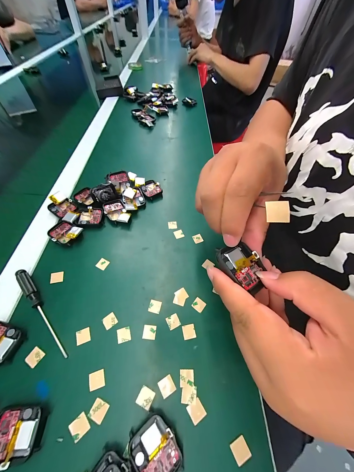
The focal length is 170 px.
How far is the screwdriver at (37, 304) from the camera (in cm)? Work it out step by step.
Edges: (20, 269), (64, 358)
Real size parallel to the image plane ≈ 12.3 cm
Size in pixels = sqrt((64 - 20)^2 + (358 - 269)^2) = 99 px
Depth = focal length * real size / size in pixels = 170 * 12.3 / 99 = 21.1 cm
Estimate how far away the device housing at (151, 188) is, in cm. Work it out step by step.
Edges: (142, 192), (160, 185)
Real size parallel to the image plane ≈ 3.9 cm
Size in pixels = sqrt((160 - 142)^2 + (192 - 185)^2) = 19 px
Depth = focal length * real size / size in pixels = 170 * 3.9 / 19 = 34.9 cm
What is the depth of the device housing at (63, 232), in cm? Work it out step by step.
Edges: (51, 228), (76, 239)
Real size parallel to the image plane ≈ 4.3 cm
Size in pixels = sqrt((76 - 51)^2 + (239 - 228)^2) = 27 px
Depth = focal length * real size / size in pixels = 170 * 4.3 / 27 = 27.1 cm
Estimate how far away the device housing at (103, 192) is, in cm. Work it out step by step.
Edges: (94, 198), (115, 188)
Real size parallel to the image plane ≈ 4.1 cm
Size in pixels = sqrt((115 - 94)^2 + (198 - 188)^2) = 23 px
Depth = focal length * real size / size in pixels = 170 * 4.1 / 23 = 30.3 cm
